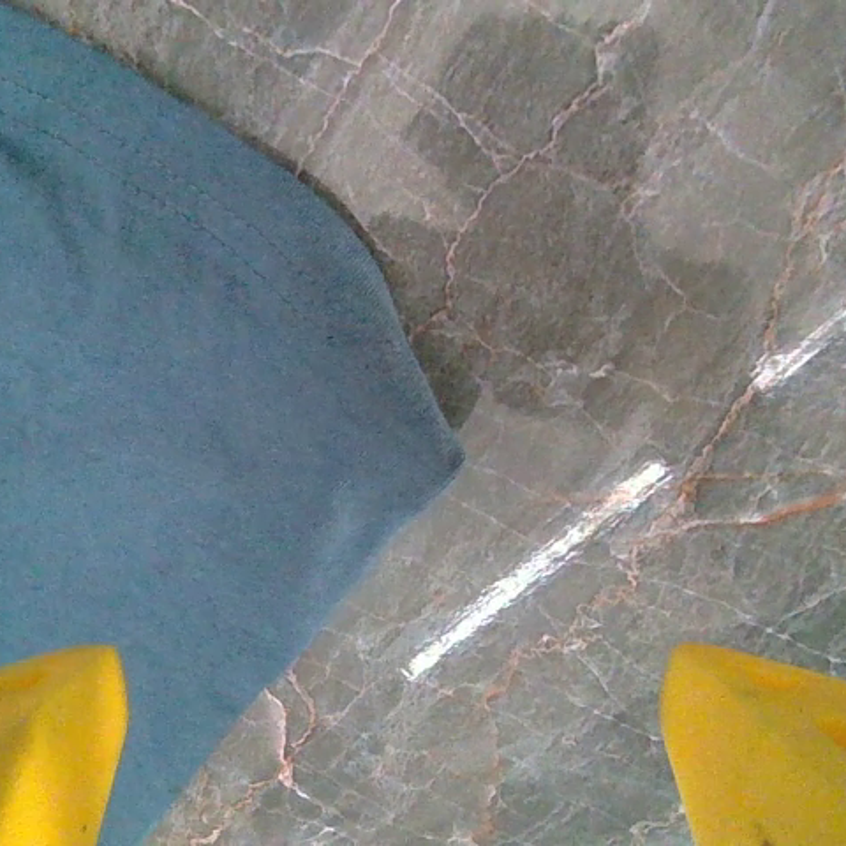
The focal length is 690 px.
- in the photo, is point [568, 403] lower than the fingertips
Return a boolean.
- False.
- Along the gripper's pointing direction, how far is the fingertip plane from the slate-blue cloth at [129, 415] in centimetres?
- Still 6.4 cm.
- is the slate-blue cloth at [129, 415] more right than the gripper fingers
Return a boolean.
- False
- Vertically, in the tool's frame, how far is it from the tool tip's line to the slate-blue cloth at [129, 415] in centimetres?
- 0.8 cm up.
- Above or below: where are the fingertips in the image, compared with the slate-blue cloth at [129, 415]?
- The fingertips appear below the slate-blue cloth at [129, 415] in the image.
